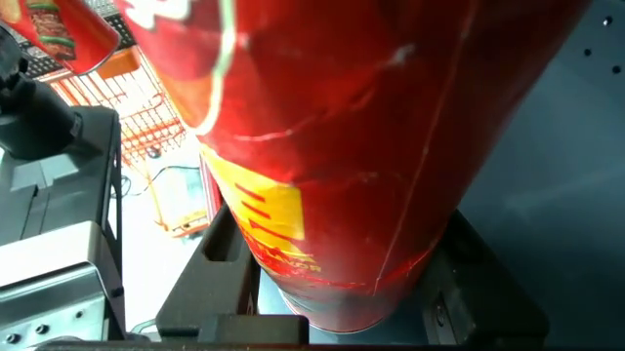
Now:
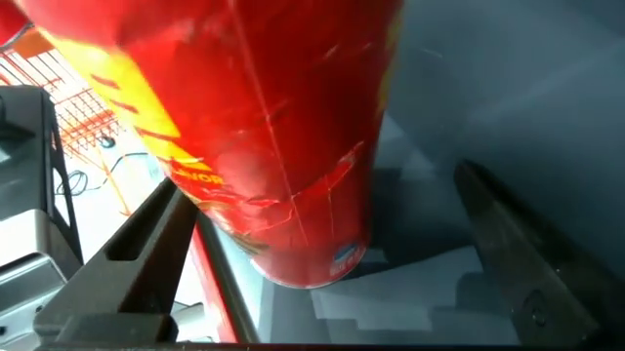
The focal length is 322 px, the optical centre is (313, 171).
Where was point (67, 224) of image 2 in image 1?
[115, 236]
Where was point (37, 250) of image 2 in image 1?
[87, 259]
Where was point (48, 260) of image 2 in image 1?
[94, 270]
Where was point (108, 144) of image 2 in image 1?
[154, 155]
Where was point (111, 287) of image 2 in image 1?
on the gripper
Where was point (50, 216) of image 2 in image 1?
[102, 230]
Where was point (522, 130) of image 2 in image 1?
[559, 223]
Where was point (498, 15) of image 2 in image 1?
[544, 101]
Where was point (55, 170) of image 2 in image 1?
[112, 185]
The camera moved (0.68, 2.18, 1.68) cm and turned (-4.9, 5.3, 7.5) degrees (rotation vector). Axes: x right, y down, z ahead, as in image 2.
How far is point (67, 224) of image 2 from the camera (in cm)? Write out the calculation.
In image 1: (115, 236)
Lens distortion: small
Corrected for the turn = (115, 236) rotated by (4.9, -5.3, -7.5) degrees = (85, 239)
Disparity in x = 85 - 67 = 18 px
Pixels from centre = 85 - 313 = -228 px
Depth = (focal length * move right - pixels from centre * move ahead) / disparity = (322 * 0.68 - (-228) * 1.68) / 18 = (218.96 - (-383.04)) / 18 = 602 / 18 = 33.4 cm
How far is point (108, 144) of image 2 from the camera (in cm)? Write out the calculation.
In image 1: (154, 155)
Lens distortion: small
Corrected for the turn = (154, 155) rotated by (4.9, -5.3, -7.5) degrees = (111, 150)
Disparity in y = 150 - 144 = 6 px, too small to triangulate
Estimated depth ≈ 129.2 cm
